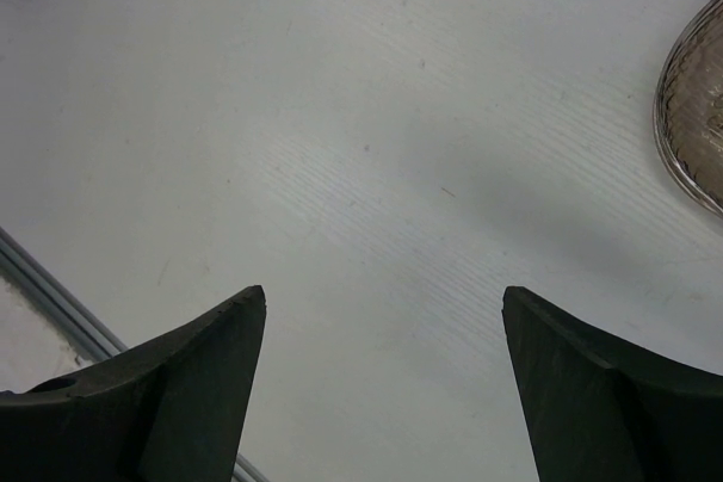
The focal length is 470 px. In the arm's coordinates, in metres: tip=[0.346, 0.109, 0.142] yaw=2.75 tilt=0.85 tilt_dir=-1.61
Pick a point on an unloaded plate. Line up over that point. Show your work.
Unloaded plate: at (722, 130)
Where the gripper would land: (473, 251)
Offset right in the image ≈ 0.127 m
Offset up in the image ≈ 0.065 m
Image right, in the arm's axes = (cos(yaw), sin(yaw)) = (cos(2.75), sin(2.75)) = (-0.924, 0.382)
Image up, in the arm's axes = (-sin(yaw), cos(yaw)) = (-0.382, -0.924)
Move = offset right · image right + offset up · image up = 0.127 · (-0.924, 0.382) + 0.065 · (-0.382, -0.924) = (-0.142, -0.012) m
Target = tip + move = (0.346, 0.109) + (-0.142, -0.012) = (0.204, 0.097) m
Length of the move = √((-0.142)² + (-0.012)²) = 0.143 m
Lined up already (within 0.02 m)? 0.143 ≥ 0.02, so no
